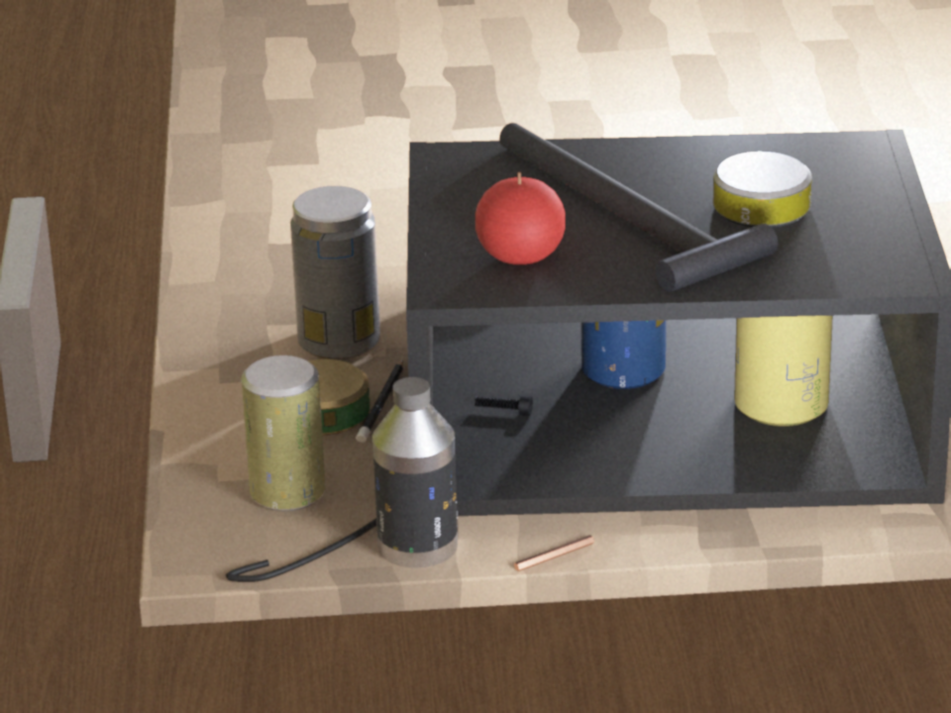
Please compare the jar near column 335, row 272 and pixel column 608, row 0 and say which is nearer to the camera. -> The jar near column 335, row 272
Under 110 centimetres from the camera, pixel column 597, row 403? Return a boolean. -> False
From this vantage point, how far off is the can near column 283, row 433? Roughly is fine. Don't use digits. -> Two hundred thirty-seven centimetres
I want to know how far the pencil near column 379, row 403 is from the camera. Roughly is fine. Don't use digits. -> Two hundred fifty-five centimetres
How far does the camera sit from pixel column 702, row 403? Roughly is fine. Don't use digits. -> Two hundred fifty-two centimetres
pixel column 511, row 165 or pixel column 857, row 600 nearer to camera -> Pixel column 511, row 165
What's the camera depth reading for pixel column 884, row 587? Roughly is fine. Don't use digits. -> Three hundred eighty-seven centimetres
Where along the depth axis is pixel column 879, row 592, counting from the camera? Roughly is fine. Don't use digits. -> Three hundred eighty-six centimetres
